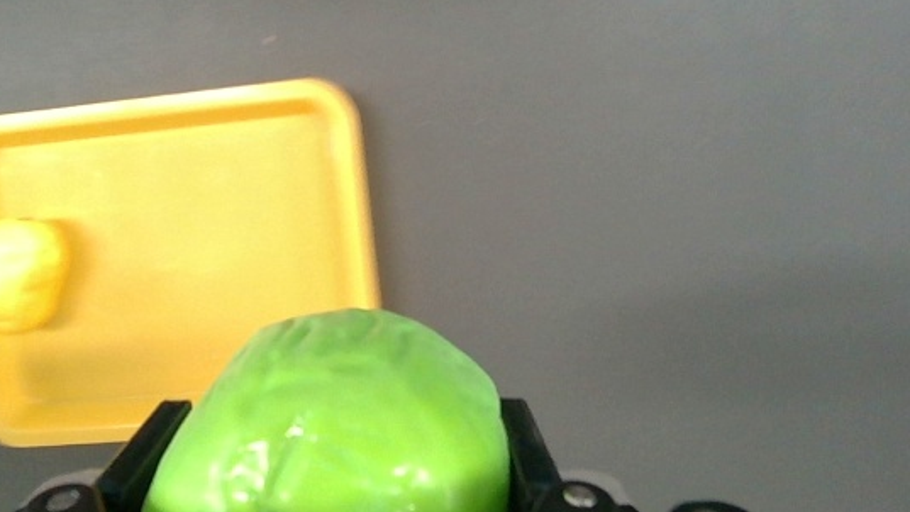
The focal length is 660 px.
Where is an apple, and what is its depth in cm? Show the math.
Pixel: (326, 463)
Opposite edges: (163, 457), (509, 457)
Size in pixels = 509 - 163 = 346 px
Physical size ≈ 6.8 cm
Distance = focal length × physical size / size in pixels = 660 × 6.8 / 346 = 13.0 cm
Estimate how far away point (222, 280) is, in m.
0.524
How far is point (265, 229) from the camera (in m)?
0.517
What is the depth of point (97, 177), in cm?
52.3
